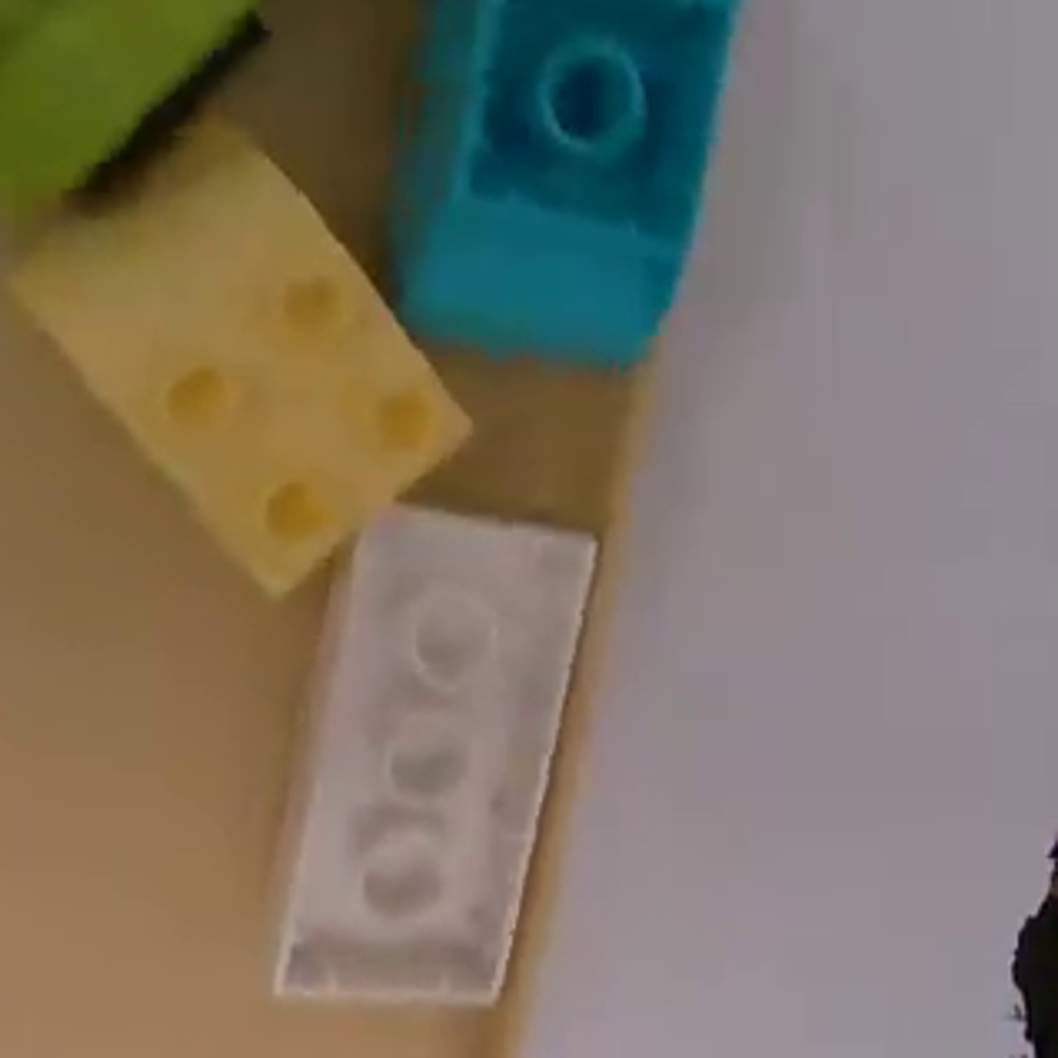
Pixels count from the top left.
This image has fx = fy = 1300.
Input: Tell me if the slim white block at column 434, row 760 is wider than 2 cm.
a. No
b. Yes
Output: b
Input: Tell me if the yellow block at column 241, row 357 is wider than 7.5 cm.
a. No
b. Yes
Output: a
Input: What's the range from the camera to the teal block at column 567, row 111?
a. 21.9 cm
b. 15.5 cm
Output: b
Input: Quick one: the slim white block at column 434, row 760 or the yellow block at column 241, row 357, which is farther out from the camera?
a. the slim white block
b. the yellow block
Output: a
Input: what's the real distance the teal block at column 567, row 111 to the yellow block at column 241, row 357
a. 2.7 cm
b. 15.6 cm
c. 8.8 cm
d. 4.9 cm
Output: d
